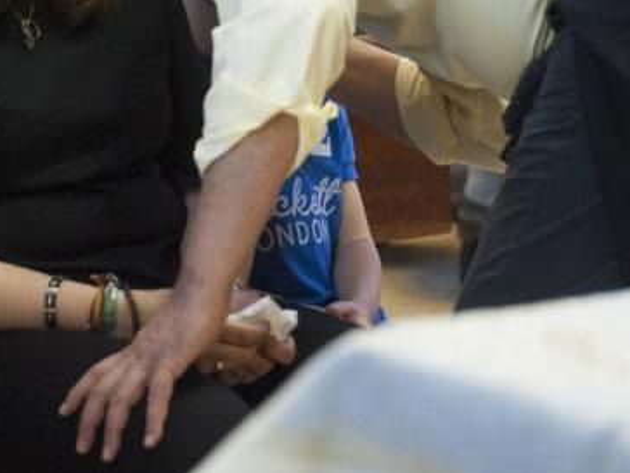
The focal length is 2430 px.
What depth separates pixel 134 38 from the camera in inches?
111

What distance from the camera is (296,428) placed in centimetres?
150

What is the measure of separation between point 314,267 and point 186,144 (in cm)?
31

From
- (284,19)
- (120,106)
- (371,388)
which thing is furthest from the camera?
(120,106)

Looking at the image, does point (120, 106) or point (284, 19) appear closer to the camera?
point (284, 19)

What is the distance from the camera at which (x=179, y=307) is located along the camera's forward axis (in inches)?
95.9

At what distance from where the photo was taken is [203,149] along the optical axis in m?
2.33

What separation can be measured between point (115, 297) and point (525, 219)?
512mm

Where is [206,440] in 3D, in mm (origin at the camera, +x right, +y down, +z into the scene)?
(-113, 214, 2551)

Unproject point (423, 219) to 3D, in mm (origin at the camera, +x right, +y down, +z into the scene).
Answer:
(251, -40, 5624)

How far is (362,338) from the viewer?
1.48 metres

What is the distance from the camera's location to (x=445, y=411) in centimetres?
143

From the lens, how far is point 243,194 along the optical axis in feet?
7.65

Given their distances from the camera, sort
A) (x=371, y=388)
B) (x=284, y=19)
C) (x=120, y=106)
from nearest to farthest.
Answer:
(x=371, y=388) < (x=284, y=19) < (x=120, y=106)

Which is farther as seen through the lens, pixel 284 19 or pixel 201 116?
pixel 201 116

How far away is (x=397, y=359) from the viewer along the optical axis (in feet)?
4.78

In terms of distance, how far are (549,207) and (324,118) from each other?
0.26m

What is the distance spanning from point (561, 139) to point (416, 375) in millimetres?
1042

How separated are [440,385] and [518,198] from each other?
1039 millimetres

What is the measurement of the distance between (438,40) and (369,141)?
2.79 metres

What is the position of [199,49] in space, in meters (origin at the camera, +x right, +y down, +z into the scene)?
(-0.14, -0.23, 3.01)

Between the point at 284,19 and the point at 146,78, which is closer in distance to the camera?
the point at 284,19

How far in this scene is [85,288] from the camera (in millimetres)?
2697
